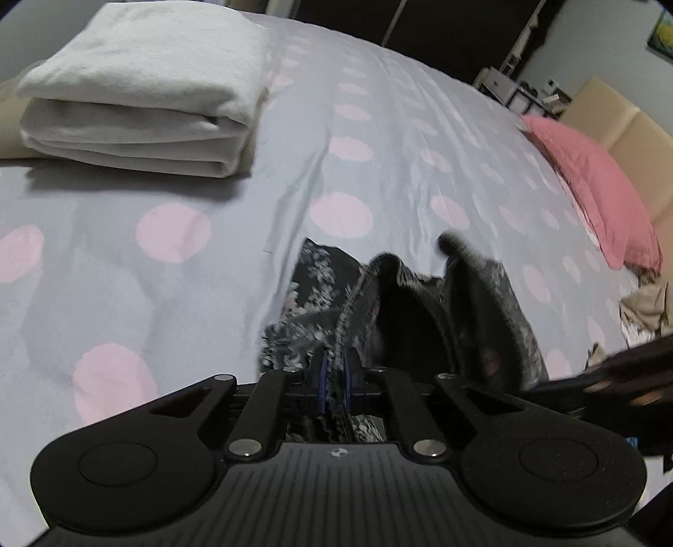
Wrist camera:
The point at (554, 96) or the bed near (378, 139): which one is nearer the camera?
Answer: The bed near (378, 139).
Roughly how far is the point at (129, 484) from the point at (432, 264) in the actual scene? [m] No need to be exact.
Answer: 0.35 m.
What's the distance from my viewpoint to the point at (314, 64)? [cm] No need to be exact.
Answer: 65 cm.
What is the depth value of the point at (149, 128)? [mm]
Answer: 218 mm.
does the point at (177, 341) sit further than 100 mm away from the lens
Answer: Yep.
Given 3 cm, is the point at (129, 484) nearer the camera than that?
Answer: Nope.
